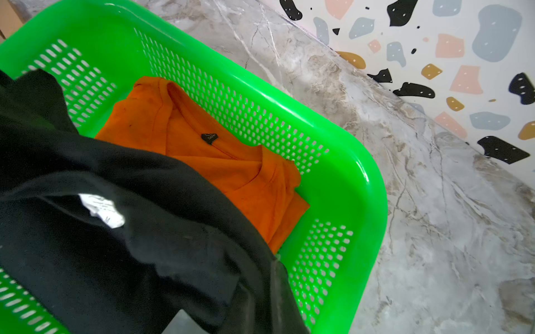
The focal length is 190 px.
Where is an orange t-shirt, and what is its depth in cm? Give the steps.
Location: (216, 161)
Endpoints: (120, 101), (300, 217)
Apparent span = √((300 - 120)² + (217 - 101)²) = 214 px
Actual span ≈ 26.6 cm
Depth = focal length · actual span / apparent span = 190 · 26.6 / 214 = 23.6 cm
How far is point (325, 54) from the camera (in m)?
0.315
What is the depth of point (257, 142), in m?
0.236
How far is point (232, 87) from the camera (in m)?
0.189
